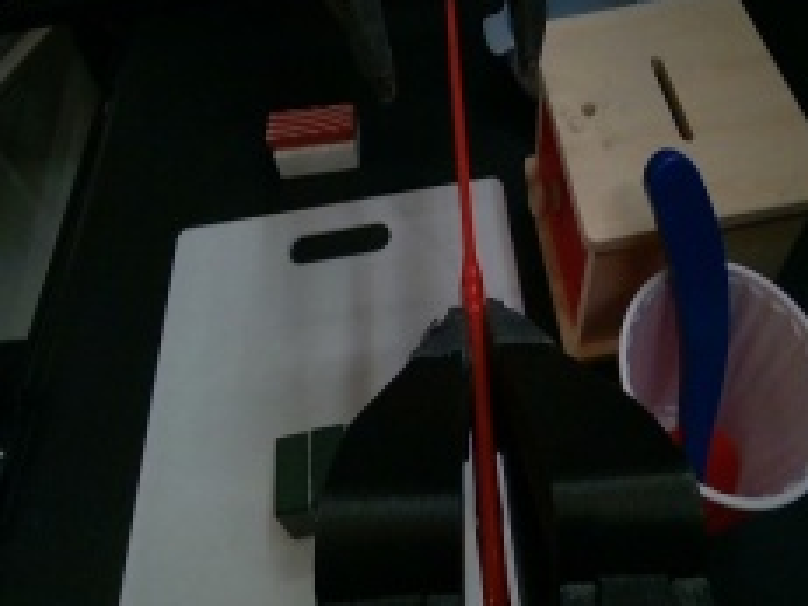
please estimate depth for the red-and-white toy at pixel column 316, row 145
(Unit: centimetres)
around 46.7 centimetres
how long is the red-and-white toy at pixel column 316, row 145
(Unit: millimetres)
around 77 millimetres
